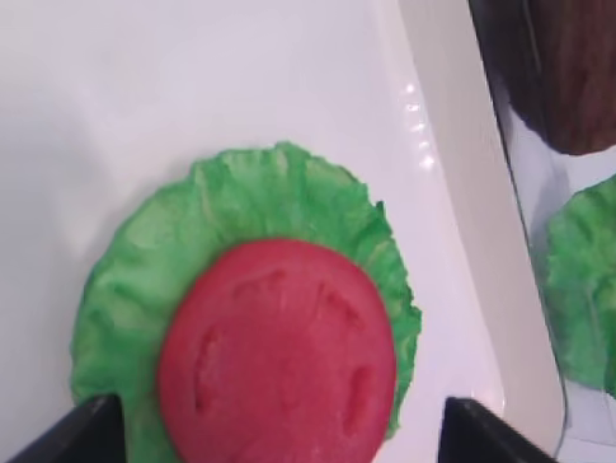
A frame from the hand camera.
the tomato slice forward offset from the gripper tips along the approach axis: 4.7 centimeters
